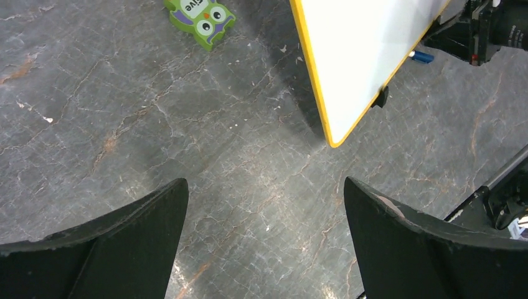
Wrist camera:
Input: Taking x to grow rightward, would the offset dx = x_object - x_centre for the whiteboard at (360,35) be negative or positive?
Output: positive
Input: Is the strip of image to the left of the whiteboard at (360,35) wider than the strip to its right?
Output: yes
